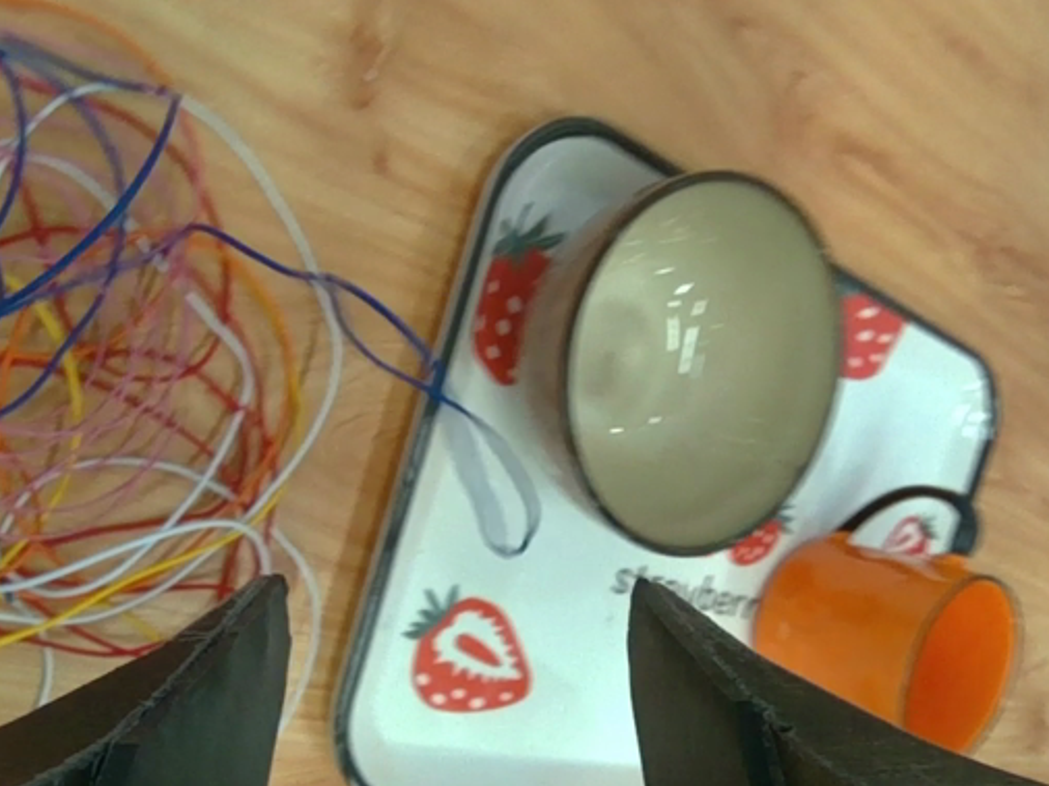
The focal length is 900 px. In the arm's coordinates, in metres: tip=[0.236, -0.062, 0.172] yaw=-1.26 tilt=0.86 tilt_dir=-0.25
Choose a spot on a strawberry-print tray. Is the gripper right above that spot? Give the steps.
Strawberry-print tray: at (484, 718)
Where the gripper would land: (195, 468)
Error right in the picture ≈ 0.114 m
Error up in the picture ≈ -0.112 m
Picture right, in the arm's axes = (cos(yaw), sin(yaw)) = (cos(-1.26), sin(-1.26)) = (0.306, -0.952)
Picture up, in the arm's axes = (-sin(yaw), cos(yaw)) = (0.952, 0.306)
Move = error right × picture right + error up × picture up = 0.114 × (0.306, -0.952) + (-0.112) × (0.952, 0.306) = (-0.072, -0.143) m
New position = tip + move = (0.236, -0.062) + (-0.072, -0.143) = (0.164, -0.205) m
Distance to move = √((-0.072)² + (-0.143)²) = 0.160 m
Lined up (within 0.02 m)? 0.160 ≥ 0.02, so no
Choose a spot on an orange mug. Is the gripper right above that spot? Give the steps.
Orange mug: at (888, 627)
Where the gripper would land: (195, 468)
Error right in the picture ≈ 0.271 m
Error up in the picture ≈ -0.078 m
Picture right, in the arm's axes = (cos(yaw), sin(yaw)) = (cos(-1.26), sin(-1.26)) = (0.306, -0.952)
Picture up, in the arm's axes = (-sin(yaw), cos(yaw)) = (0.952, 0.306)
Move = error right × picture right + error up × picture up = 0.271 × (0.306, -0.952) + (-0.078) × (0.952, 0.306) = (0.009, -0.282) m
New position = tip + move = (0.236, -0.062) + (0.009, -0.282) = (0.245, -0.344) m
Distance to move = √(0.009² + (-0.282)²) = 0.282 m
Lined up (within 0.02 m)? 0.282 ≥ 0.02, so no
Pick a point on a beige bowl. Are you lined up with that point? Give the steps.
Beige bowl: at (685, 316)
Where the gripper would land: (195, 468)
Error right in the picture ≈ 0.182 m
Error up in the picture ≈ 0.051 m
Picture right, in the arm's axes = (cos(yaw), sin(yaw)) = (cos(-1.26), sin(-1.26)) = (0.306, -0.952)
Picture up, in the arm's axes = (-sin(yaw), cos(yaw)) = (0.952, 0.306)
Move = error right × picture right + error up × picture up = 0.182 × (0.306, -0.952) + 0.051 × (0.952, 0.306) = (0.104, -0.158) m
New position = tip + move = (0.236, -0.062) + (0.104, -0.158) = (0.340, -0.220) m
Distance to move = √(0.104² + (-0.158)²) = 0.189 m
Lined up (within 0.02 m)? 0.189 ≥ 0.02, so no
